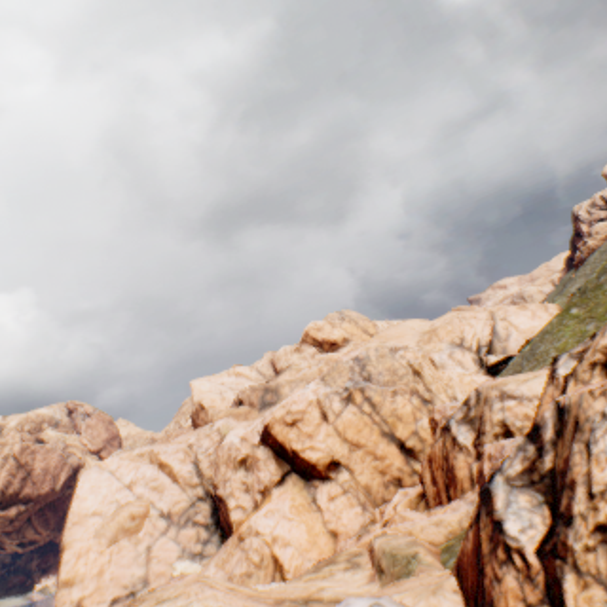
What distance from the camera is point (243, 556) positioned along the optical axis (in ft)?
199

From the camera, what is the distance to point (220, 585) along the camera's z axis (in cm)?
3361

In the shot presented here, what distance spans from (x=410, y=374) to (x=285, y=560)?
23849 mm

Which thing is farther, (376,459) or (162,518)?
(162,518)

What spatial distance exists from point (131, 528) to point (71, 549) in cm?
664

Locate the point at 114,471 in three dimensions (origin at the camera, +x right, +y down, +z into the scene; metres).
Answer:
(-23.48, 19.77, 77.81)

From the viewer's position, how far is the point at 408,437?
6820 centimetres

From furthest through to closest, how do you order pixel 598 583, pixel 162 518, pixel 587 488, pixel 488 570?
pixel 162 518 → pixel 488 570 → pixel 587 488 → pixel 598 583

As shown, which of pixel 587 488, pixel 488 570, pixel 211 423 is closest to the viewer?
pixel 587 488

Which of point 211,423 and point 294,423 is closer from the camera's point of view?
point 294,423

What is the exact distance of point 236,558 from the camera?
203ft

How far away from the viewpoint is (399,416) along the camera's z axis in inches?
2707

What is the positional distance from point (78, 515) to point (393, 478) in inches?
1430

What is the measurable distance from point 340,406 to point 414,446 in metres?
8.56

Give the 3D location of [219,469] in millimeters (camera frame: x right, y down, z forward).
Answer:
(-9820, 17862, 71955)

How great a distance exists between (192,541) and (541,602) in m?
61.6

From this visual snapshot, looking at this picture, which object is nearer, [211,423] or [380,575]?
[380,575]

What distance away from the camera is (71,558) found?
70098 millimetres

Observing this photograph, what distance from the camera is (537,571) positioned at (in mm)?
17180

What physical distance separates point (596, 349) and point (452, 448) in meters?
19.8

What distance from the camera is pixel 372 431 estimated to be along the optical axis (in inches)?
2675

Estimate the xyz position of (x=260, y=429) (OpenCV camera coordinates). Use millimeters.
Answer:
(-5254, 13789, 73338)

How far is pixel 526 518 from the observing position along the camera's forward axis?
63.9 feet
